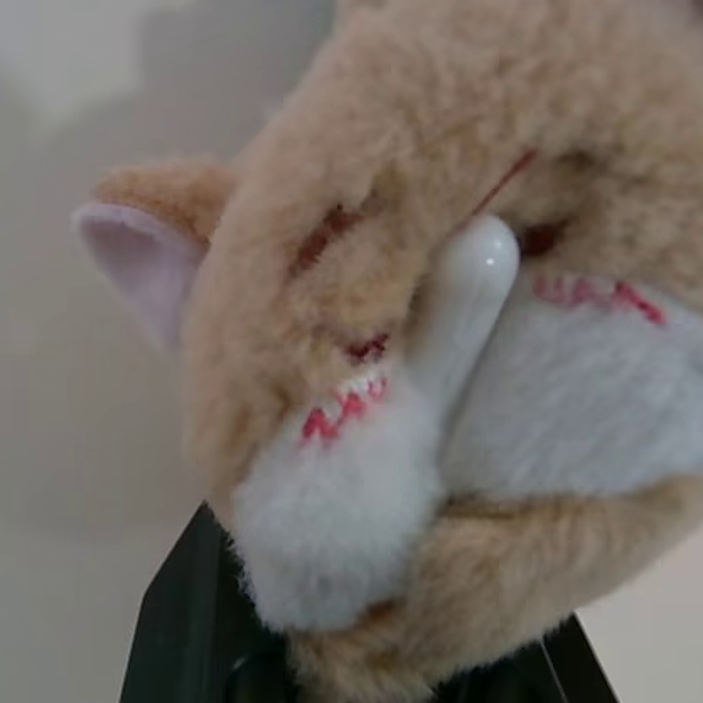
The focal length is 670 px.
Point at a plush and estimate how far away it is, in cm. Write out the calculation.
Location: (488, 316)
Edges: (322, 48), (679, 540)
Size in the image = sqrt((679 - 322)^2 + (540 - 48)^2) = 608 px
True size ≈ 5.5 cm
Depth = focal length * true size / size in the image = 670 * 5.5 / 608 = 6.1 cm
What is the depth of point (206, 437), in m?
0.060
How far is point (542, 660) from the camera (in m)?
0.061
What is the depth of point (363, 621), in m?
0.061
